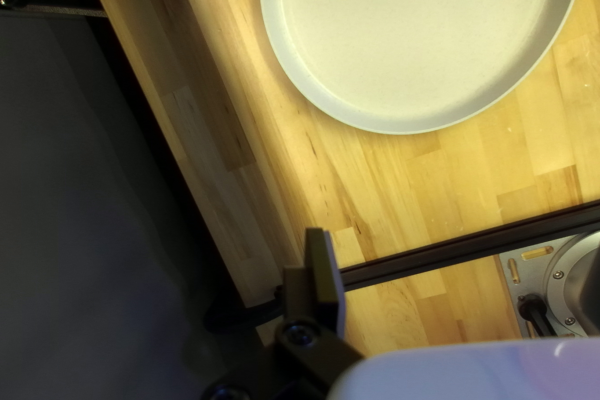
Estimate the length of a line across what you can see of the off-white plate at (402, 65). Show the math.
True span ~ 21.4 cm
Opposite edges: (282, 67), (533, 67)
Span in the image = 533 - 282 = 251 px
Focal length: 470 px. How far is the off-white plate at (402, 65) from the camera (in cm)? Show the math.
Distance from the camera = focal length * true span / span in the image = 470 * 21.4 / 251 = 40.1 cm
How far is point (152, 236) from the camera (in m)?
0.612
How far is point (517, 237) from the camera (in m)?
0.450
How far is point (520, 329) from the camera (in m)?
0.499
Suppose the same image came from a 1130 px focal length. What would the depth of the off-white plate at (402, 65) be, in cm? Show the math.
Distance from the camera = focal length * true span / span in the image = 1130 * 21.4 / 251 = 96.3 cm
